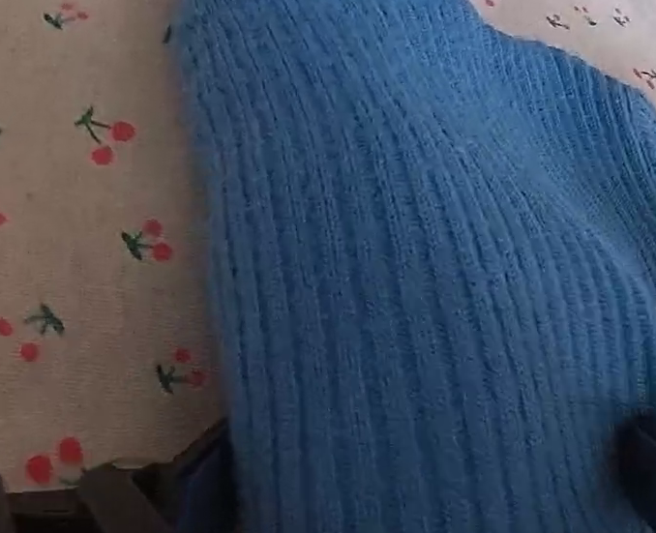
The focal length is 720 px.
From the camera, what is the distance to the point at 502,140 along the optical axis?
16.5cm

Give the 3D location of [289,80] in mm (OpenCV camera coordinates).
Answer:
(-9, -40, 152)

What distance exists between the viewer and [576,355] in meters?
0.130

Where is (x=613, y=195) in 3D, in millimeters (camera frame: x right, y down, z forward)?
(79, -20, 189)

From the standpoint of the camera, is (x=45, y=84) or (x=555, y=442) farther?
(x=45, y=84)

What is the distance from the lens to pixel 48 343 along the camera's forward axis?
0.140 metres

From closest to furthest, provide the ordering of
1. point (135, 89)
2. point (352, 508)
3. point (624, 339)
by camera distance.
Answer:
point (352, 508) < point (624, 339) < point (135, 89)

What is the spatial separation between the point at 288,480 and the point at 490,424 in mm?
36

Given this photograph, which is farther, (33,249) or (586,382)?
(33,249)

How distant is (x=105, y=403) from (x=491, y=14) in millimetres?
212

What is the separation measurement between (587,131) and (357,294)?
0.365ft

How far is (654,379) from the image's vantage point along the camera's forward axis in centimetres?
13.1

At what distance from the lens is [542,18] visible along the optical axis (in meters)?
0.280

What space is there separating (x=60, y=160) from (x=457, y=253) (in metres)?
0.096

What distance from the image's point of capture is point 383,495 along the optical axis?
0.376 ft

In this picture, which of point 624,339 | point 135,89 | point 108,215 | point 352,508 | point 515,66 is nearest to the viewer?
point 352,508

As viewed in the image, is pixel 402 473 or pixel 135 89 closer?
pixel 402 473

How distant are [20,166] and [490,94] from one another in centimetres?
11.8

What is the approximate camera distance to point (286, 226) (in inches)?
5.33

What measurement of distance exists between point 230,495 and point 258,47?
0.096 meters

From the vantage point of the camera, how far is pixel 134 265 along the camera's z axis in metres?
0.155

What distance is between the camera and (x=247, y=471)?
116 millimetres

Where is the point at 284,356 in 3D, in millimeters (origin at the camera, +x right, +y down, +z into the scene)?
(-8, 16, 124)
